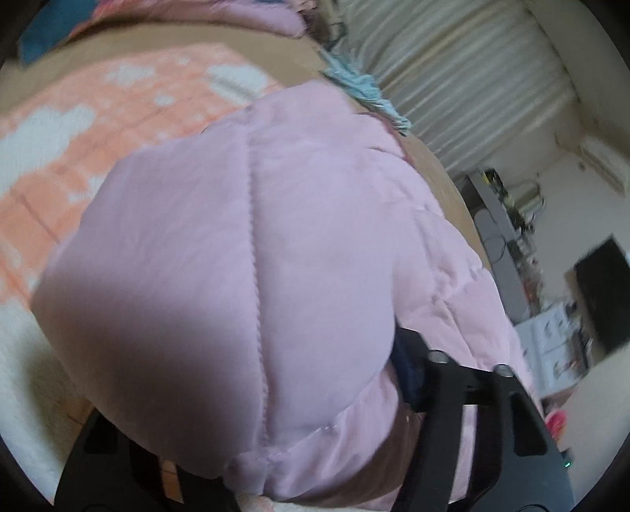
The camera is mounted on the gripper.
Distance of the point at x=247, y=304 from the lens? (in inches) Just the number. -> 2.6
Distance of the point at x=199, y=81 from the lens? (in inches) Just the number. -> 9.1
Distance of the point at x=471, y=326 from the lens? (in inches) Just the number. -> 4.4
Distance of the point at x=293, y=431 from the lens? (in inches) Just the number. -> 2.4
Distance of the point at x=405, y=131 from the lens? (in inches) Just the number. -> 37.6
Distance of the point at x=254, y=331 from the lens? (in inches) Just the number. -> 2.5
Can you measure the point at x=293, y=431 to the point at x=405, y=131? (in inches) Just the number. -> 45.6
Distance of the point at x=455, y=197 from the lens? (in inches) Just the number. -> 42.3
